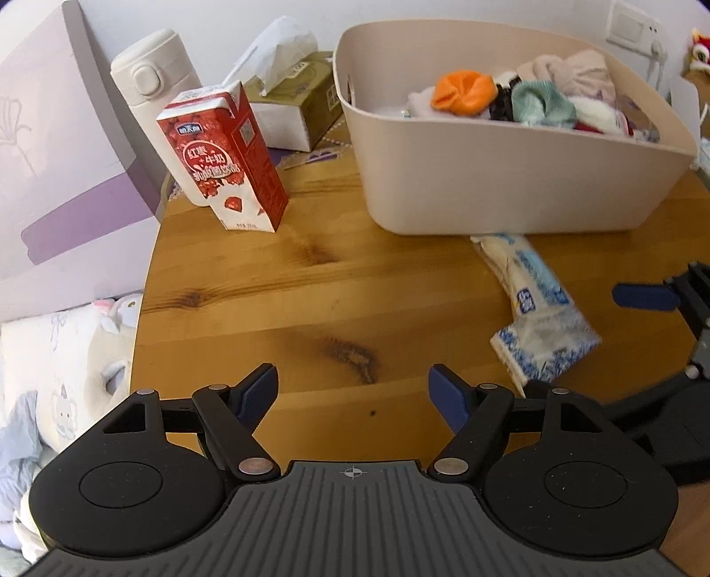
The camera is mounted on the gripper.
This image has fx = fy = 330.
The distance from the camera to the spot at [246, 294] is 25.1 centimetres.
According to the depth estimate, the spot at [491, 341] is 20.8 centimetres from the camera.
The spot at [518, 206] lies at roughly 20.8 centimetres from the camera.
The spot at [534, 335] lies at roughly 18.4 centimetres from the camera.
